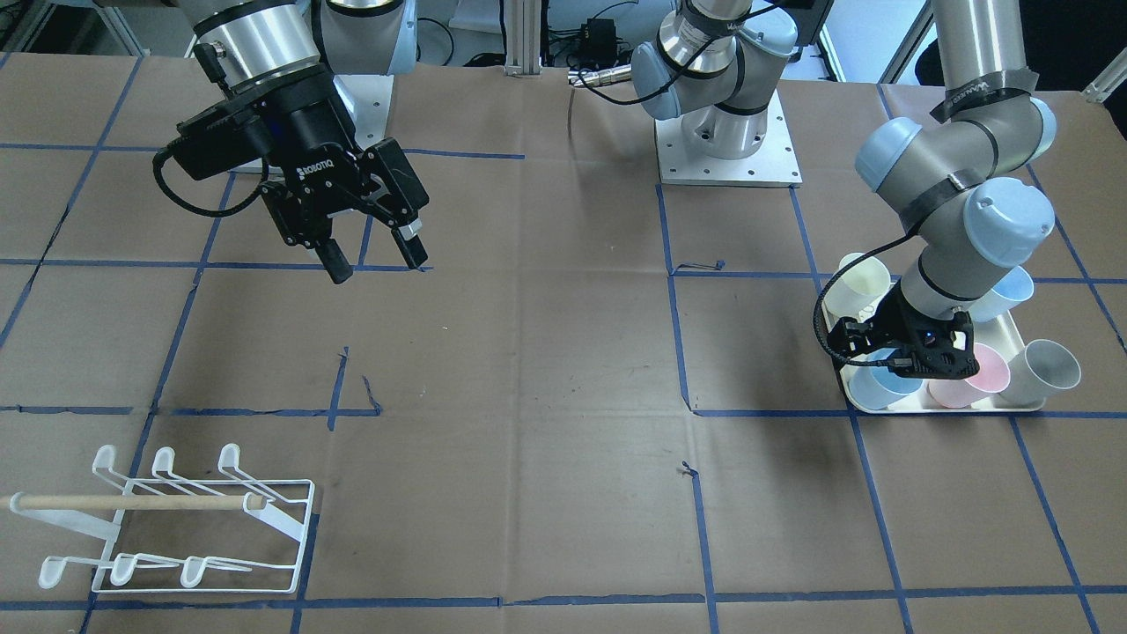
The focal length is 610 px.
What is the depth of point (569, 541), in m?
0.77
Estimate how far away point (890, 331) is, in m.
0.72
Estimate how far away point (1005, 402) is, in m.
0.89
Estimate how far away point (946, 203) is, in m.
0.60
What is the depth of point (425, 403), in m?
0.85
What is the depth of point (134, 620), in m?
0.71
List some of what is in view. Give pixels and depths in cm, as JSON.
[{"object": "white wire cup rack", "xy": [218, 551], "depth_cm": 74.4}, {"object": "aluminium frame post", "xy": [522, 18], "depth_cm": 109.0}, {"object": "grey plastic cup", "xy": [1044, 369], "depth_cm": 87.9}]
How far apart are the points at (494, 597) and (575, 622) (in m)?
0.10
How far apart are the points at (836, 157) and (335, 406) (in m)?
0.96
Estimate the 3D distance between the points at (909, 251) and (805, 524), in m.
0.52
